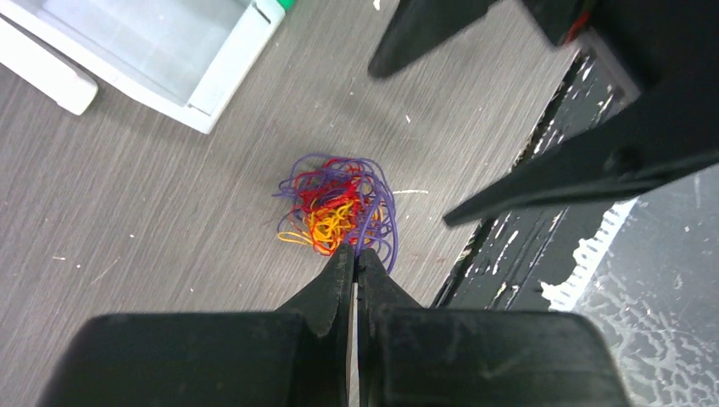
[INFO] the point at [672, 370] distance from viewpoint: 41.4 cm
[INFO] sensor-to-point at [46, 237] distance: 32.7 cm
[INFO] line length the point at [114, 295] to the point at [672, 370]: 60.0 cm
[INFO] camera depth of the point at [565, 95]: 36.1 cm
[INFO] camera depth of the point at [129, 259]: 33.7 cm
